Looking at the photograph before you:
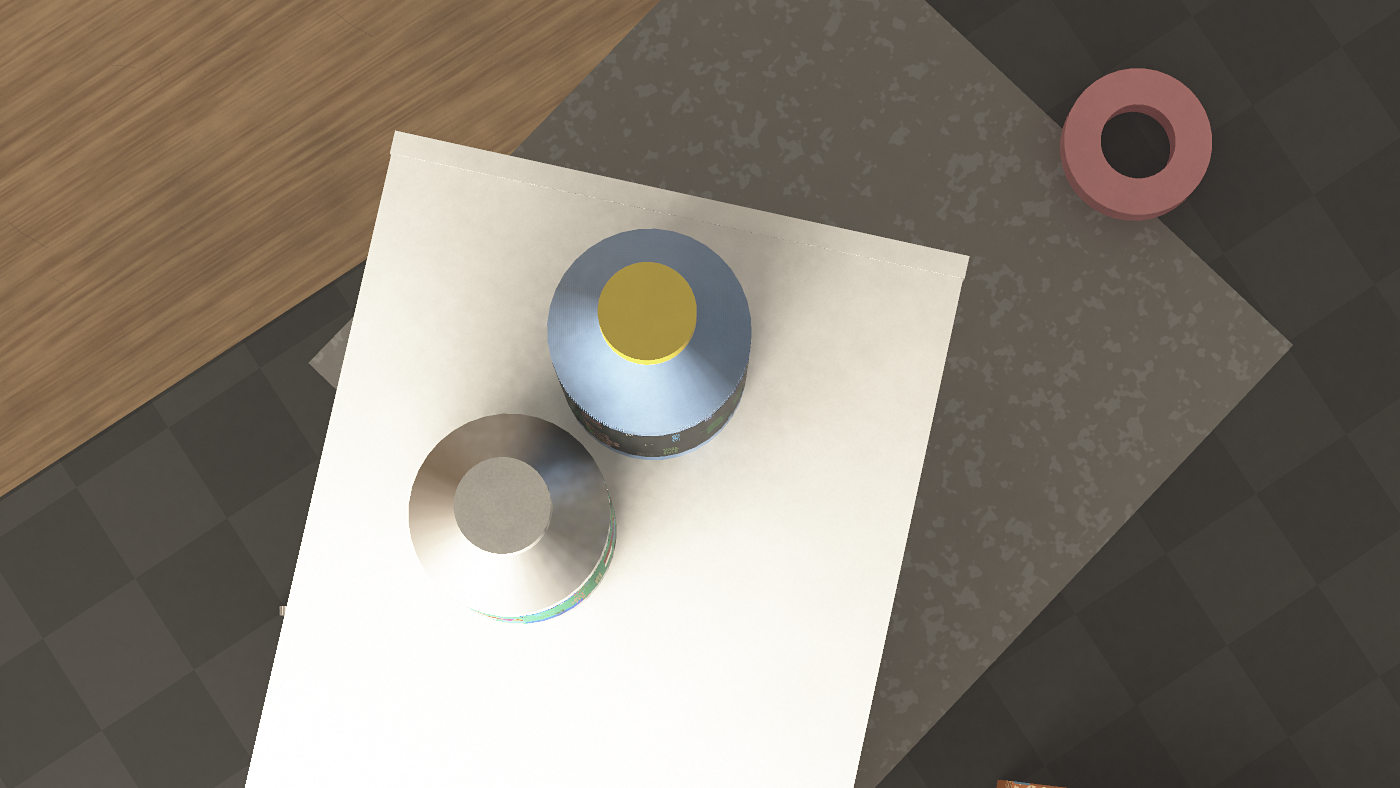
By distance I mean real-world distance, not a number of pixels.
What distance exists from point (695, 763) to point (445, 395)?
0.154 meters

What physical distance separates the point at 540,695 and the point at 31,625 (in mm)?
381

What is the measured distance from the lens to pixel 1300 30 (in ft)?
5.268

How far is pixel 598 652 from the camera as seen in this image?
1.278m

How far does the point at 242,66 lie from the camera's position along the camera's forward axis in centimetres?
238.5

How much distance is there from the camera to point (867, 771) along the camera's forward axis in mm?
1575

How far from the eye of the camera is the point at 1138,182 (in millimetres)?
1580

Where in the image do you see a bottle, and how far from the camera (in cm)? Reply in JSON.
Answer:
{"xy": [513, 519], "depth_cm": 114.5}

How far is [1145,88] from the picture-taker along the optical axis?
1.583m

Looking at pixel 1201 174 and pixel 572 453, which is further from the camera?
pixel 1201 174

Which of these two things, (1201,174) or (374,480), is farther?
(1201,174)

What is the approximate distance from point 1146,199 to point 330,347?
1.161 feet

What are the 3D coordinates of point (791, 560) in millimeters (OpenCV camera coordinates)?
(32, 57, 1281)

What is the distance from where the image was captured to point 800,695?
1.277 meters

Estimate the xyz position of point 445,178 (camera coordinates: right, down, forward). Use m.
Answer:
(-0.089, -0.075, 1.294)

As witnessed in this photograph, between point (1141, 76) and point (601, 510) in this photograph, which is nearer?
point (601, 510)

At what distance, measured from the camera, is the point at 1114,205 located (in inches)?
62.15

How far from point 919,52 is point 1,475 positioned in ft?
3.112
